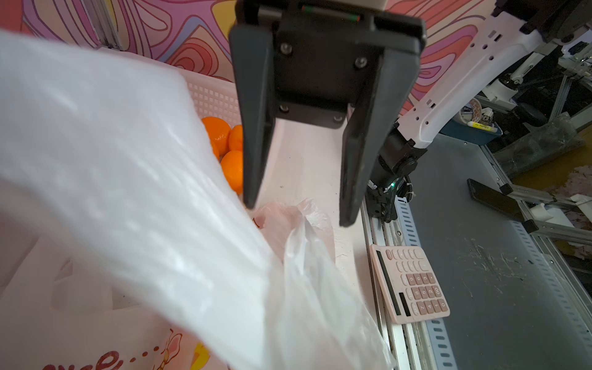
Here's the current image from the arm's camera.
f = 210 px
1. What's the camera depth reading for point column 495, row 89?
[a] 198.8 cm
[b] 102.1 cm
[b] 102.1 cm
2. does point column 408, row 300 sit further than 80 cm away from the lens
[a] No
[b] Yes
[a] No
3. Find the depth of point column 399, row 211.
[a] 103.5 cm
[b] 71.1 cm
[c] 48.9 cm
[c] 48.9 cm
